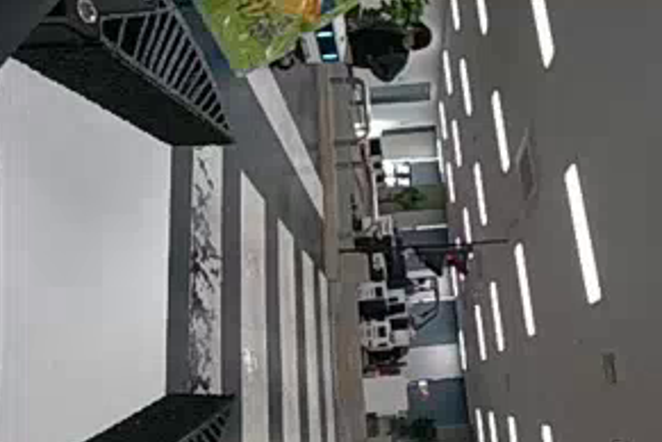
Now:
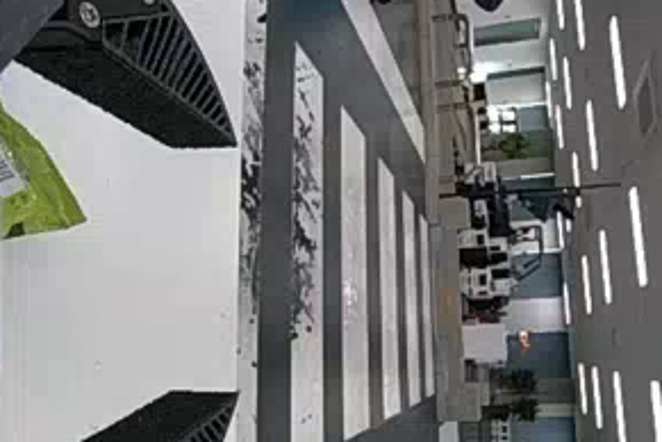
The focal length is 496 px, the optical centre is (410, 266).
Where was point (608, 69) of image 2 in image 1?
[493, 135]
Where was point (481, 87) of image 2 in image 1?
[376, 143]
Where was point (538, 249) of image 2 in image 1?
[433, 297]
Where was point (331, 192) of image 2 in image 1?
[230, 259]
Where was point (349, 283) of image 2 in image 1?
[248, 351]
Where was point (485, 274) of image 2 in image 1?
[384, 326]
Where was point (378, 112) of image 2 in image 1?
[278, 174]
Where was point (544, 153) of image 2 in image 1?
[437, 206]
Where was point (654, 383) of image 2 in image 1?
[545, 427]
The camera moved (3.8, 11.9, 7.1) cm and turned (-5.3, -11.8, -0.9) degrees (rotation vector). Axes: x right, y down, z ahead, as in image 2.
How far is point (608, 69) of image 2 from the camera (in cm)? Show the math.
Same point in image 1: (493, 135)
Lens distortion: small
With the camera's turn undone = (493, 135) rotated by (5.3, 11.8, 0.9) degrees = (611, 77)
Disparity in y = 77 − 69 = 8 px, too small to triangulate
Depth by eye ≈ 726.8 cm
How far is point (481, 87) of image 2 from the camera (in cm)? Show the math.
Same point in image 1: (376, 143)
Lens distortion: small
With the camera's turn undone = (376, 143) rotated by (5.3, 11.8, 0.9) degrees = (482, 92)
Disparity in y = 92 − 87 = 5 px, too small to triangulate
Depth by eye ≈ 1179.1 cm
